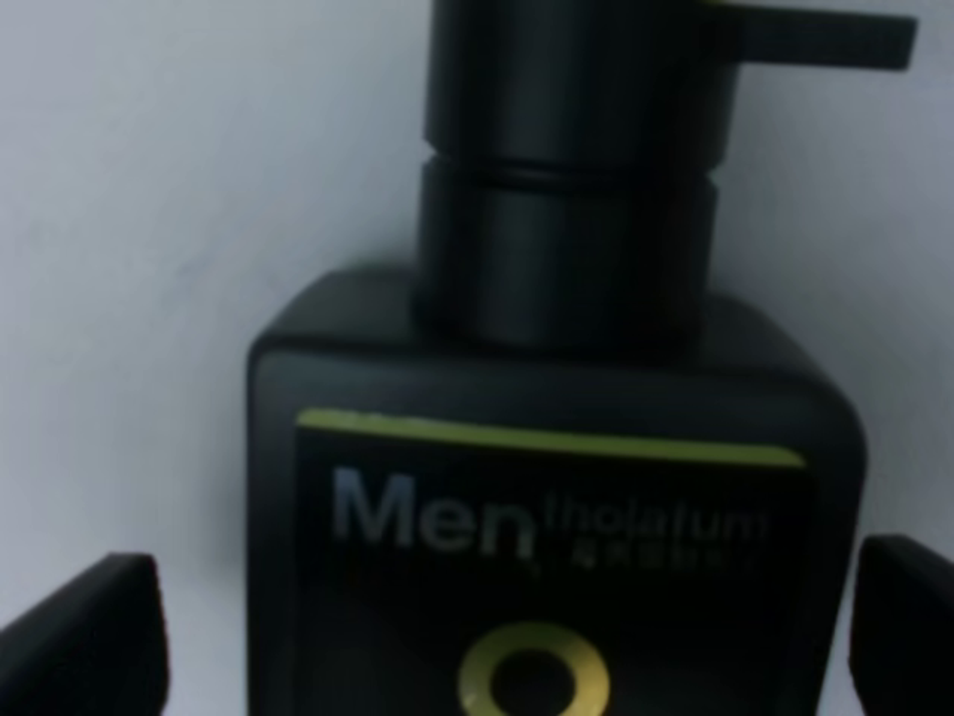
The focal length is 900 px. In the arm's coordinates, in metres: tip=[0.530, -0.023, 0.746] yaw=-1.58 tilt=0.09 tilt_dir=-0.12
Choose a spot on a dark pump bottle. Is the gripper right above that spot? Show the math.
Dark pump bottle: pixel (555, 484)
Going straight down, the gripper lands at: (511, 594)
Error right in the picture ≈ 0.004 m
Error up in the picture ≈ 0.022 m
Picture right, in the arm's axes = (cos(yaw), sin(yaw)) = (cos(-1.58), sin(-1.58)) = (-0.009, -1.000)
Picture up, in the arm's axes = (-sin(yaw), cos(yaw)) = (1.000, -0.009)
Move = error right × picture right + error up × picture up = 0.004 × (-0.009, -1.000) + 0.022 × (1.000, -0.009) = (0.022, -0.004) m
New position = tip + move = (0.530, -0.023) + (0.022, -0.004) = (0.552, -0.027) m
Distance to move = √(0.022² + (-0.004)²) = 0.022 m
Lined up (within 0.02 m)? 0.022 ≥ 0.02, so no
